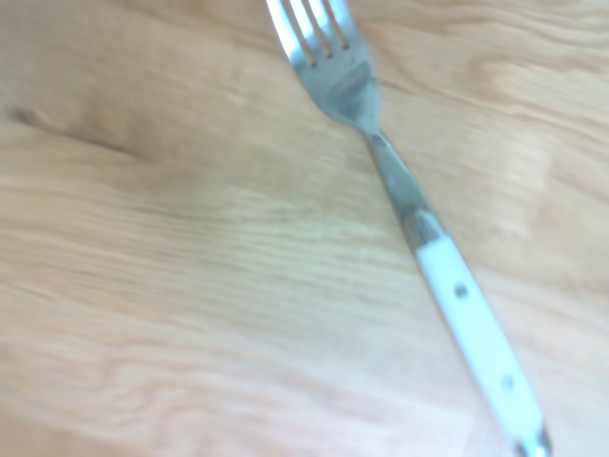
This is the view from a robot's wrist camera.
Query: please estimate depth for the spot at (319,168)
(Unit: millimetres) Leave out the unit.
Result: 204
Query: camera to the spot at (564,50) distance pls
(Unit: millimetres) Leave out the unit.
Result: 205
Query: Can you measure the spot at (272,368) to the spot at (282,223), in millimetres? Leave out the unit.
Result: 53
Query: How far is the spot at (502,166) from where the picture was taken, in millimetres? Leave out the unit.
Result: 206
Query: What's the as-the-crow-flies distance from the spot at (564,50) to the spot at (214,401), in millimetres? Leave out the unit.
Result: 177
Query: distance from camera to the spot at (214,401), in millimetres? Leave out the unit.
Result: 206
